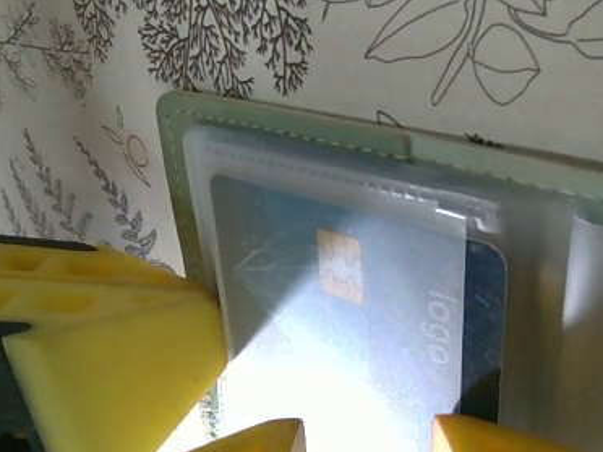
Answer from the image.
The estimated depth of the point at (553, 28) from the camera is seventy millimetres.
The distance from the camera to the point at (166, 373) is one hundred twenty millimetres.
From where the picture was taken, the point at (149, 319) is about one hundred sixteen millimetres away.
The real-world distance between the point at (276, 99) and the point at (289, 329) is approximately forty-one millimetres.
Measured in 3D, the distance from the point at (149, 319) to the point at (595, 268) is seventy-six millimetres.
